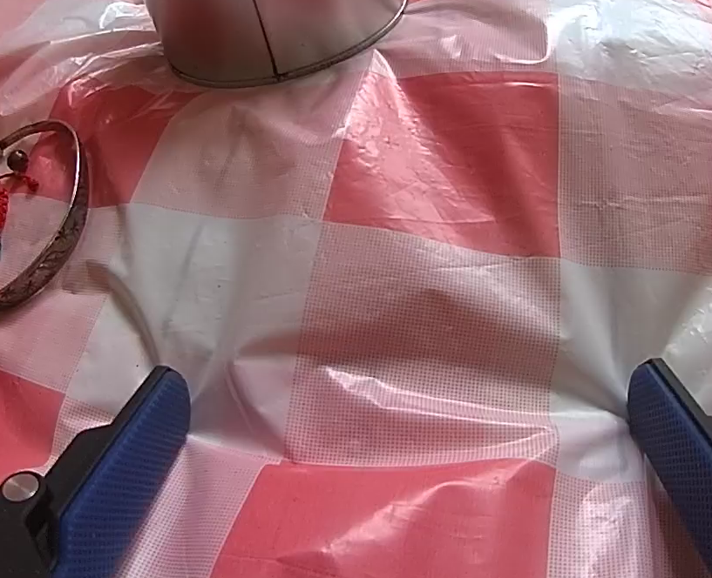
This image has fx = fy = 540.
Measured from the camera, the farther of the point at [642, 190] and the point at [520, 495] is the point at [642, 190].
In camera coordinates, the point at [273, 517] has a depth of 9.4 cm.
The distance from the camera to the point at [29, 393] is 11.1 cm.
From the lens, the point at [108, 400] is about 10.9 cm away.
The point at [108, 400] and the point at [23, 458] sit about 2.7 cm from each other.
